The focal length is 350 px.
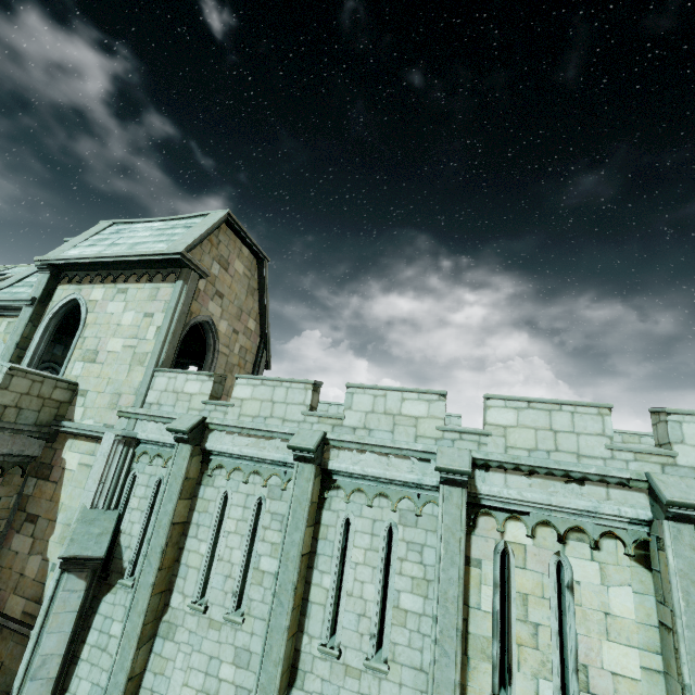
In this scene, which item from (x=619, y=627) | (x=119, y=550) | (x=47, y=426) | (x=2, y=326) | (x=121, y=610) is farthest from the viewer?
(x=2, y=326)

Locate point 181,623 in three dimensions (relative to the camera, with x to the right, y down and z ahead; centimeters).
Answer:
(-378, 631, 793)

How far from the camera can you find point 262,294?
1608cm

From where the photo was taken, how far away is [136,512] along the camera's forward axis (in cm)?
924

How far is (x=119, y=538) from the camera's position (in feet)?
29.9

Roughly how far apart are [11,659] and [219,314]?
1081 cm

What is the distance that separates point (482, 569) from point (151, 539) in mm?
7453

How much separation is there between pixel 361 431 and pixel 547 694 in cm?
548

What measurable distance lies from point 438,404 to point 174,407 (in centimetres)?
725

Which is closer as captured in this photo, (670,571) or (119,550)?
(670,571)

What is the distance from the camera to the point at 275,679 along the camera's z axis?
6.59 metres

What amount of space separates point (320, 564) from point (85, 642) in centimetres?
620

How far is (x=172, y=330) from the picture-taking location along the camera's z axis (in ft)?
36.0

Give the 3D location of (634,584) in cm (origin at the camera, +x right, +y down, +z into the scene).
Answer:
(505, 417, 611)

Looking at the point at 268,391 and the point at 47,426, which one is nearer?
the point at 268,391

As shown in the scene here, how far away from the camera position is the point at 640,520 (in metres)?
6.23

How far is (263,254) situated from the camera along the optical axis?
15.6 meters

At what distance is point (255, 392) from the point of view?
927cm

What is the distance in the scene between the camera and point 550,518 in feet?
22.0

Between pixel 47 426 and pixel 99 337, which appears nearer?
pixel 47 426

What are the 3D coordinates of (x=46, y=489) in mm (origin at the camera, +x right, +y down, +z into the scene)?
(-8733, 4107, 10070)

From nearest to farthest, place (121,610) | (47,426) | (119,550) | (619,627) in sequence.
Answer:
(619,627)
(121,610)
(119,550)
(47,426)

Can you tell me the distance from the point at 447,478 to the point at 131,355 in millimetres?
9984
